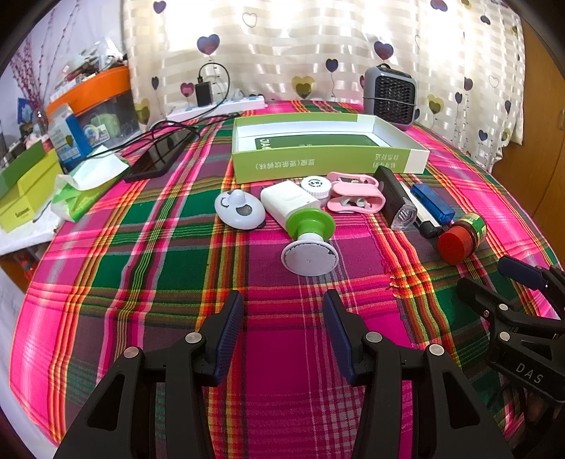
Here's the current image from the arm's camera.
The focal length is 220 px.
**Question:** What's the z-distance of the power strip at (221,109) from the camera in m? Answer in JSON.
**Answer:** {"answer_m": 0.451}

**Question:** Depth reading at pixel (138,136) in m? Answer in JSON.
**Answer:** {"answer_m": 0.393}

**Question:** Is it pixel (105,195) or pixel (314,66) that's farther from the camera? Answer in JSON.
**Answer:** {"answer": "pixel (314,66)"}

